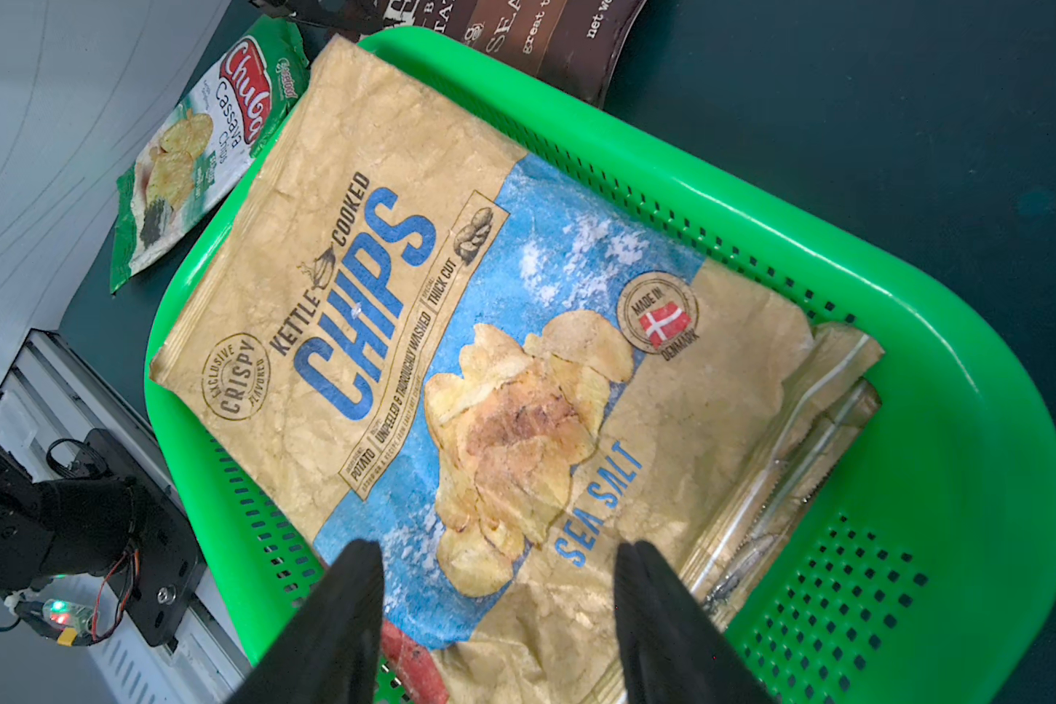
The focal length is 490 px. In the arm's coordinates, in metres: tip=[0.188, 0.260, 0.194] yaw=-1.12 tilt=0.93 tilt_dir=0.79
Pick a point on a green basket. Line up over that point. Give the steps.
Green basket: at (887, 625)
Where the gripper would land: (640, 534)
Offset right in the image ≈ 0.082 m
Offset up in the image ≈ -0.020 m
Image right, in the arm's axes = (cos(yaw), sin(yaw)) = (cos(-1.12), sin(-1.12)) = (0.436, -0.900)
Image up, in the arm's axes = (-sin(yaw), cos(yaw)) = (0.900, 0.436)
Move = offset right * image right + offset up * image up = 0.082 * (0.436, -0.900) + (-0.020) * (0.900, 0.436) = (0.018, -0.083) m
Goal = tip + move = (0.188, 0.260) + (0.018, -0.083) = (0.206, 0.177) m
Distance to move = sqrt(0.018^2 + (-0.083)^2) = 0.085 m
Lined up to begin with (within 0.02 m)? 0.085 >= 0.02, so no
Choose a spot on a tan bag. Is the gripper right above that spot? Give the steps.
Tan bag: at (494, 385)
Where the gripper would land: (640, 534)
Offset right in the image ≈ -0.046 m
Offset up in the image ≈ 0.059 m
Image right, in the arm's axes = (cos(yaw), sin(yaw)) = (cos(-1.12), sin(-1.12)) = (0.436, -0.900)
Image up, in the arm's axes = (-sin(yaw), cos(yaw)) = (0.900, 0.436)
Move = offset right * image right + offset up * image up = -0.046 * (0.436, -0.900) + 0.059 * (0.900, 0.436) = (0.033, 0.067) m
Goal = tip + move = (0.188, 0.260) + (0.033, 0.067) = (0.221, 0.327) m
Distance to move = sqrt(0.033^2 + 0.067^2) = 0.075 m
Lined up (within 0.02 m)? 0.075 >= 0.02, so no
